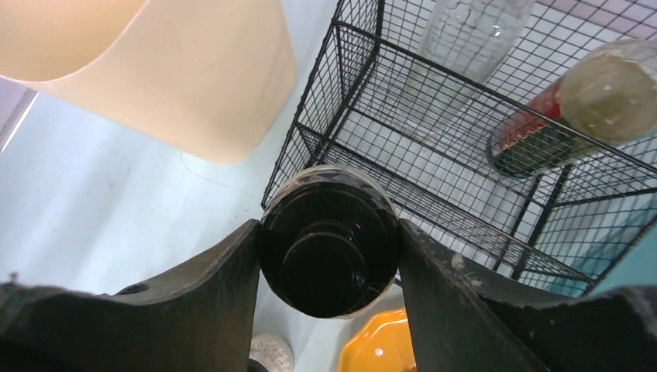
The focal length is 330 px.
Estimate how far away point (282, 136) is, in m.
0.43
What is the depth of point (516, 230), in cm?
38.8
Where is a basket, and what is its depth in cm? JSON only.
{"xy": [551, 226], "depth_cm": 36.1}
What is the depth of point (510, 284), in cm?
7.7
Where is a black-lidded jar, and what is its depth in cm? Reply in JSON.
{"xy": [329, 236], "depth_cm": 10.9}
